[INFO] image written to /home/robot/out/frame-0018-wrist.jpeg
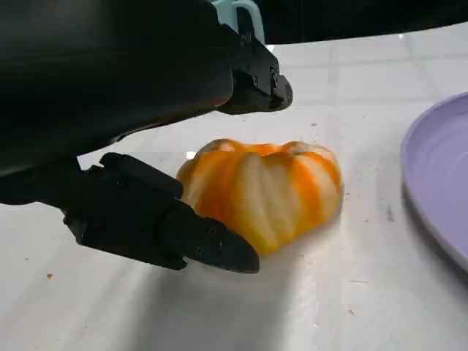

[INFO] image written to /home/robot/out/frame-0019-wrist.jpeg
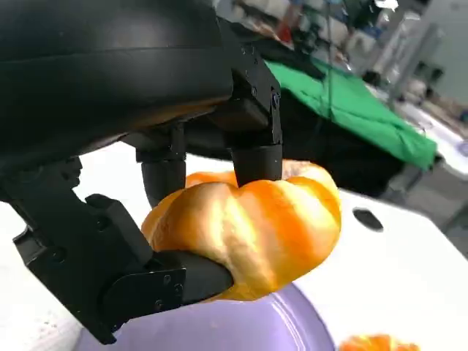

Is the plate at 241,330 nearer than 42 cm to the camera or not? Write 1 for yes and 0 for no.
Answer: 1
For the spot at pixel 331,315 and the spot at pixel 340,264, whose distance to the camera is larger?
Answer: the spot at pixel 340,264
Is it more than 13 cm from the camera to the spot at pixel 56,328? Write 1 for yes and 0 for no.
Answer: 1
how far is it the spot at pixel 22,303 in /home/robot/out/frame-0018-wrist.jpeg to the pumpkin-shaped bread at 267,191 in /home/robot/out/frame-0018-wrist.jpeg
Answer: 16.8 cm
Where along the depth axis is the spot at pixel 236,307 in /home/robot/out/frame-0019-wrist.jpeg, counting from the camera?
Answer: 26.8 cm
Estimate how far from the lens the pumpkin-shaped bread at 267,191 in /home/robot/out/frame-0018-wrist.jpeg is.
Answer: 14.8 cm
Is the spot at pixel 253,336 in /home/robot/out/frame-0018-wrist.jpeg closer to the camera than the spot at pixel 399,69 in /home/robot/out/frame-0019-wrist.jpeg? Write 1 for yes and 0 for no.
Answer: 1
